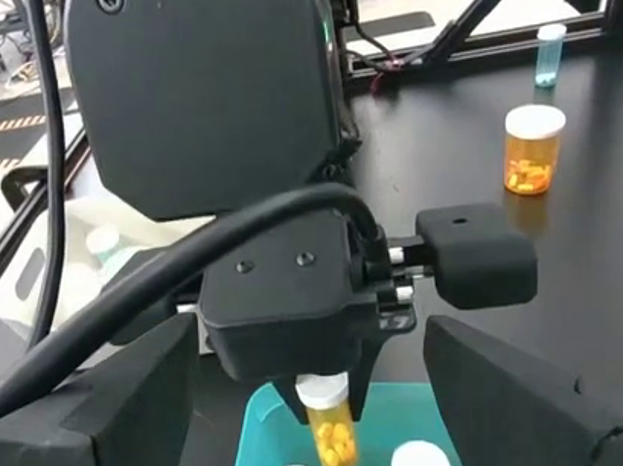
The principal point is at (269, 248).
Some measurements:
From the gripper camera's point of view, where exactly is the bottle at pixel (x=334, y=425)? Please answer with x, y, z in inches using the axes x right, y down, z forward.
[1.3, 3.5, 9.7]
